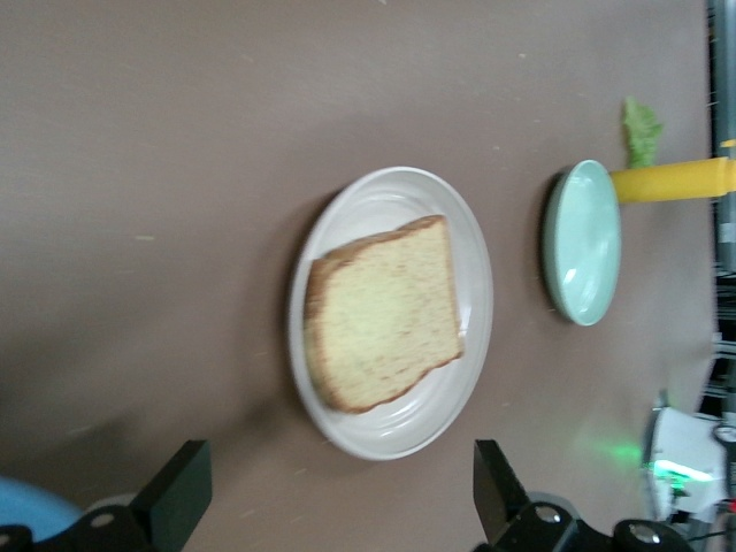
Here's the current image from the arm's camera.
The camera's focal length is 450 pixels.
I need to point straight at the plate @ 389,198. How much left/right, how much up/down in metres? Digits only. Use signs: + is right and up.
(+0.022, +0.107)
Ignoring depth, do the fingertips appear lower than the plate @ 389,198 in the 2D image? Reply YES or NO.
YES.
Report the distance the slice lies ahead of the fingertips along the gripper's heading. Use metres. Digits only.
0.138
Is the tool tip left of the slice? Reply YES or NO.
YES.
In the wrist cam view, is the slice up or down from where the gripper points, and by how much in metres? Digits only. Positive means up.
+0.022
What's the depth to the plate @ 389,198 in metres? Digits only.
0.317
